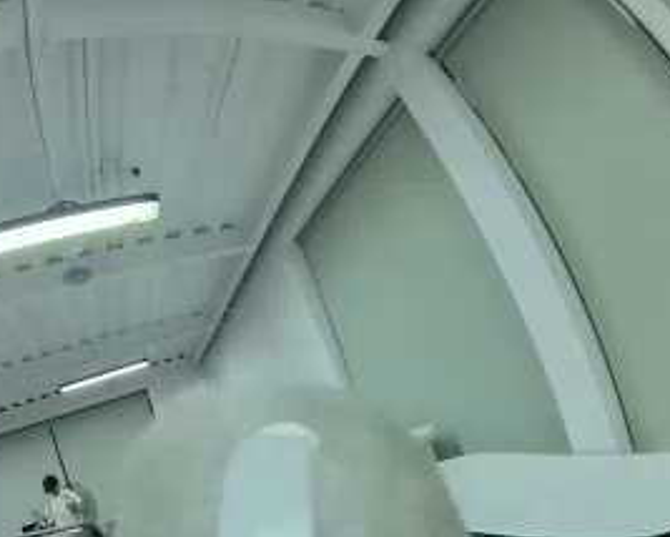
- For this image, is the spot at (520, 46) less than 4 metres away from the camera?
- Yes
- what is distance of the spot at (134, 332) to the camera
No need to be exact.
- 3.90 metres
